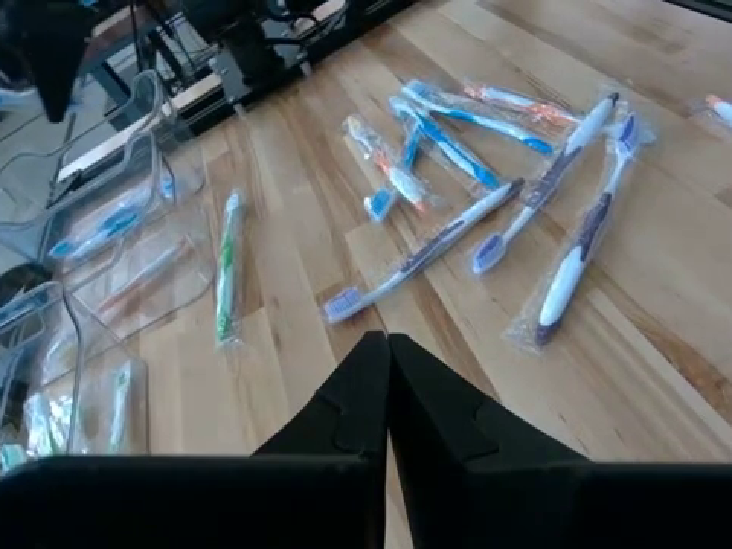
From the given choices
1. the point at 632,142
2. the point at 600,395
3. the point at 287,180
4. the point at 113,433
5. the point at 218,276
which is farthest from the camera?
the point at 287,180

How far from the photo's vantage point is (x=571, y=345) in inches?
11.71

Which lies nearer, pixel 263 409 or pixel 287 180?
pixel 263 409

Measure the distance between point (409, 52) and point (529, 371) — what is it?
441 millimetres

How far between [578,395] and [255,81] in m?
0.577

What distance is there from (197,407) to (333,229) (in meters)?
0.191

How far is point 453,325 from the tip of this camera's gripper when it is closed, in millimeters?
234

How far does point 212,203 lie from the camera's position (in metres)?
0.561

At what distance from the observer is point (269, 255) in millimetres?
463

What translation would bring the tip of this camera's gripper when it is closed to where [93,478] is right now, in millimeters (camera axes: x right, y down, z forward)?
(-24, -6, -76)

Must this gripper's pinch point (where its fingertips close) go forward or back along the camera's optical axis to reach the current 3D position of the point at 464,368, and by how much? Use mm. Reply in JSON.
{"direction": "forward", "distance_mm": 206}

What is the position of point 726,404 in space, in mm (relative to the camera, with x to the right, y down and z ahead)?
(177, 64, 248)

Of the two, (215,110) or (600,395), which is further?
(215,110)

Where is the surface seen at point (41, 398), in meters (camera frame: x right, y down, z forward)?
(-0.297, 0.114, 0.434)

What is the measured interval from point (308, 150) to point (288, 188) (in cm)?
5.9

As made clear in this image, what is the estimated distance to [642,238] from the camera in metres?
0.321

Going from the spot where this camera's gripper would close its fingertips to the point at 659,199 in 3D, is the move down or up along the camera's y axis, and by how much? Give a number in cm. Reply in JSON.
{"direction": "up", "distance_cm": 7.0}

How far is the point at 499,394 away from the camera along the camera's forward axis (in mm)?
296

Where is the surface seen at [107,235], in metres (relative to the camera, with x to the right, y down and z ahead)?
(-0.322, -0.048, 0.597)

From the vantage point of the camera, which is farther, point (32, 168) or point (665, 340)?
point (32, 168)

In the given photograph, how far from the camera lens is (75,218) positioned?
2.138 ft

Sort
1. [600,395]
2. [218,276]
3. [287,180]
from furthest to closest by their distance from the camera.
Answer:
[287,180], [218,276], [600,395]

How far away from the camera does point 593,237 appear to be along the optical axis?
0.329 m

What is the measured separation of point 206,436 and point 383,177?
0.273 m

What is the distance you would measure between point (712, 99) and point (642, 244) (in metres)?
0.133

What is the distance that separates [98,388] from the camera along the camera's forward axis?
440 mm

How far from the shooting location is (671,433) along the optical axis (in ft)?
0.820
